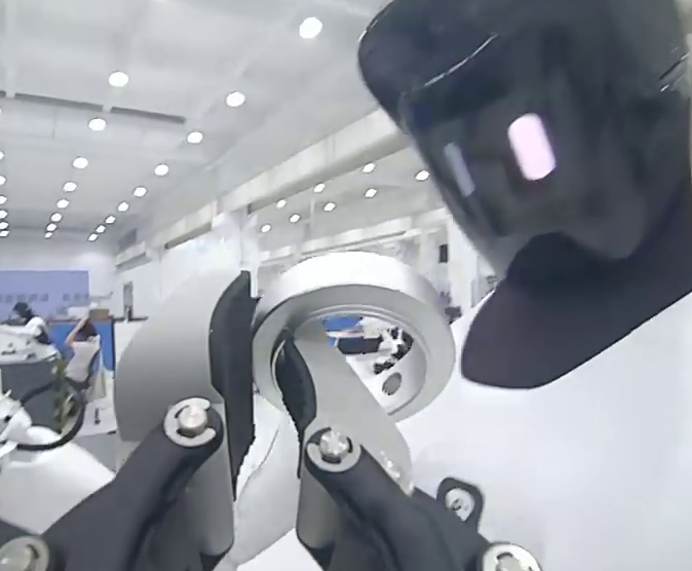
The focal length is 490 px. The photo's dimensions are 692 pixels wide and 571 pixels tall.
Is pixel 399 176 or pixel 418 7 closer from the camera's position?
pixel 418 7

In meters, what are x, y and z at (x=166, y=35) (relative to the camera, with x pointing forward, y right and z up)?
(5.448, -2.013, 2.851)

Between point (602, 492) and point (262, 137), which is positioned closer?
point (602, 492)

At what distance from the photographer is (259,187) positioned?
812.4 centimetres

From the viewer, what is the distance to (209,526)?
0.282 ft

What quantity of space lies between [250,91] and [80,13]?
92.34 inches

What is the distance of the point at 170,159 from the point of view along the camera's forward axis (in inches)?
308.07

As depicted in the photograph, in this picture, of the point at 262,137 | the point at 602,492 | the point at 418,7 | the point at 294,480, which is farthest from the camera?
the point at 262,137

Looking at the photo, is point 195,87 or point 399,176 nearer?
point 195,87

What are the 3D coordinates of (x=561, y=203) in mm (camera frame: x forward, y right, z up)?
(323, 129, 49)

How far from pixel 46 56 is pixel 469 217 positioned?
6.854 meters

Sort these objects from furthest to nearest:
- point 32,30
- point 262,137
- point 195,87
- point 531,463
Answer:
point 262,137
point 195,87
point 32,30
point 531,463

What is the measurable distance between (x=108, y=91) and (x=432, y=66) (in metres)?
7.219

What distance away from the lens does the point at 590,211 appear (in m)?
0.320

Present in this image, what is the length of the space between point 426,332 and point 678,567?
0.204 meters

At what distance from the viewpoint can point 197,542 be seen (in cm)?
8.4

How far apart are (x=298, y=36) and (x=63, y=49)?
2.764m

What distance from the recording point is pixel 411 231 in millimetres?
8322

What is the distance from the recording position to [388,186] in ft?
27.391

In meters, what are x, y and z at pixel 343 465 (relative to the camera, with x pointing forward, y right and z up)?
(0.085, 0.000, -0.031)

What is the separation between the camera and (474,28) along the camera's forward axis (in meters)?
0.289

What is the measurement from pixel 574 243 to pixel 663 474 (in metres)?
0.146

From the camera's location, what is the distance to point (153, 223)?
25.777 feet
